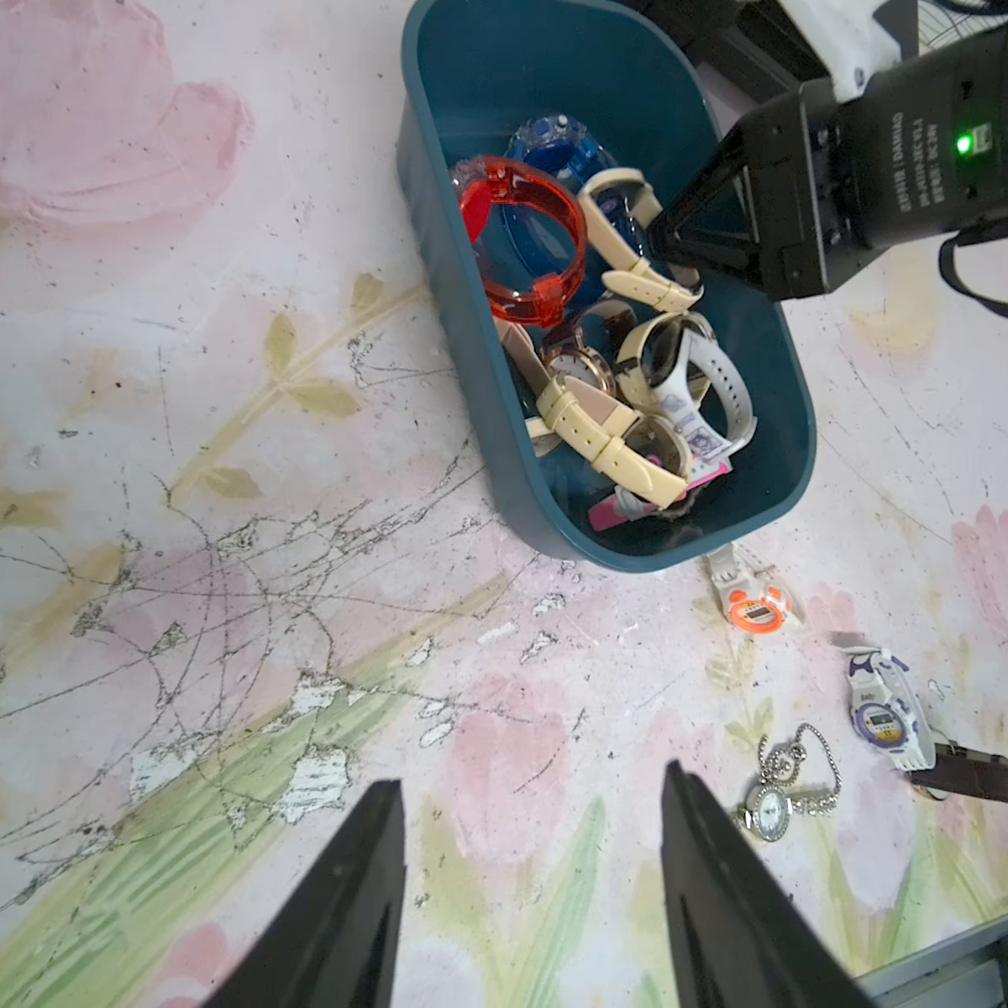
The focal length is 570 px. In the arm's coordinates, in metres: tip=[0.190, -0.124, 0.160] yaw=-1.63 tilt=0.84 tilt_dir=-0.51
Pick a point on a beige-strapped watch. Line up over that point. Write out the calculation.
Beige-strapped watch: at (588, 417)
Spot straight below the gripper: (370, 719)
Gap right in the picture ≈ 0.071 m
Gap up in the picture ≈ 0.113 m
Picture right, in the arm's axes = (cos(yaw), sin(yaw)) = (cos(-1.63), sin(-1.63)) = (-0.059, -0.998)
Picture up, in the arm's axes = (-sin(yaw), cos(yaw)) = (0.998, -0.059)
Move = gap right × picture right + gap up × picture up = 0.071 × (-0.059, -0.998) + 0.113 × (0.998, -0.059) = (0.109, -0.078) m
Target = tip + move = (0.190, -0.124) + (0.109, -0.078) = (0.299, -0.202) m
Length of the move = √(0.109² + (-0.078)²) = 0.134 m
Lined up to begin with (within 0.02 m)? 0.134 ≥ 0.02, so no
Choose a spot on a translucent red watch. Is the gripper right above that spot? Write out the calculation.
Translucent red watch: at (488, 180)
Spot straight below the gripper: (370, 719)
Gap right in the picture ≈ 0.029 m
Gap up in the picture ≈ 0.218 m
Picture right, in the arm's axes = (cos(yaw), sin(yaw)) = (cos(-1.63), sin(-1.63)) = (-0.059, -0.998)
Picture up, in the arm's axes = (-sin(yaw), cos(yaw)) = (0.998, -0.059)
Move = gap right × picture right + gap up × picture up = 0.029 × (-0.059, -0.998) + 0.218 × (0.998, -0.059) = (0.216, -0.042) m
Target = tip + move = (0.190, -0.124) + (0.216, -0.042) = (0.406, -0.166) m
Length of the move = √(0.216² + (-0.042)²) = 0.220 m
Lined up (within 0.02 m)? 0.220 ≥ 0.02, so no
